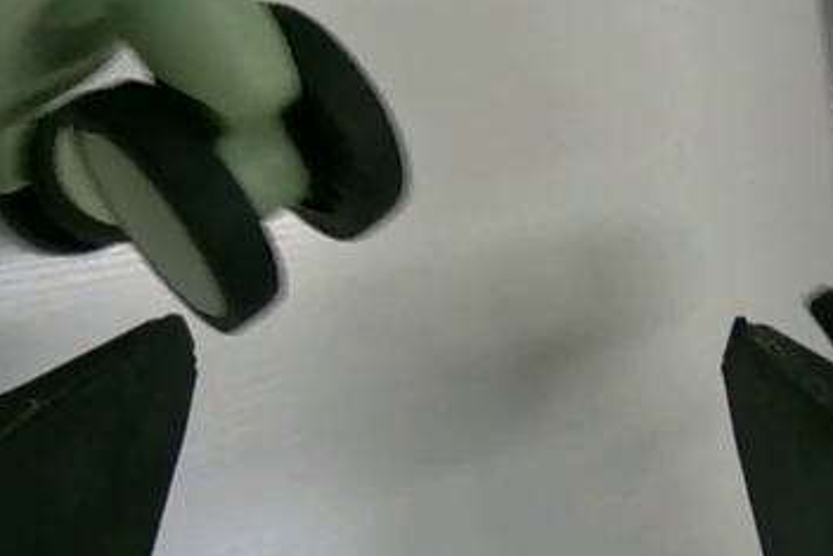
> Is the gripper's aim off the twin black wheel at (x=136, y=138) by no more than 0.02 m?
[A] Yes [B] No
[B] No
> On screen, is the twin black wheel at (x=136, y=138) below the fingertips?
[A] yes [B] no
[B] no
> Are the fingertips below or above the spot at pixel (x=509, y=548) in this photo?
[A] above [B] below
[A] above
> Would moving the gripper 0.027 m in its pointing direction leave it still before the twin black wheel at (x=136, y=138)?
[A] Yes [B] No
[A] Yes
